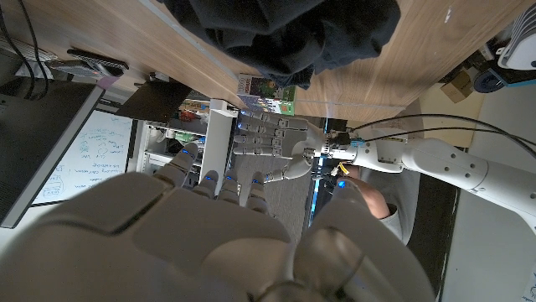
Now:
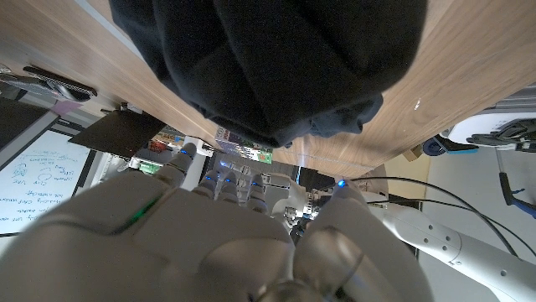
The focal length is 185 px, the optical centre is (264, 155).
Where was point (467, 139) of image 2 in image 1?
[532, 63]
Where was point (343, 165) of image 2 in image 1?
[371, 109]
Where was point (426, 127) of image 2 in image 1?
[462, 42]
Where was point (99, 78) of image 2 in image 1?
[128, 49]
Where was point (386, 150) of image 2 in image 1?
[416, 81]
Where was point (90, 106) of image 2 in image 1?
[124, 81]
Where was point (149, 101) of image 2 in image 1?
[174, 66]
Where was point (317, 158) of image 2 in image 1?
[342, 105]
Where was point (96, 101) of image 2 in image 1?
[129, 75]
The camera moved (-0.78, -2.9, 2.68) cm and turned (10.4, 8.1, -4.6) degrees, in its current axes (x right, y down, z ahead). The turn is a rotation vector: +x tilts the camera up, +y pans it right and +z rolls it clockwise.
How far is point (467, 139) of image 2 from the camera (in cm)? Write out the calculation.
Same point in image 1: (532, 63)
Lens distortion: small, but non-square pixels can throw off triangulation
Estimated depth ≈ 74.0 cm
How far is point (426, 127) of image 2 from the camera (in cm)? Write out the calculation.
Same point in image 1: (462, 42)
Lens distortion: small, but non-square pixels can throw off triangulation
Estimated depth ≈ 27.2 cm
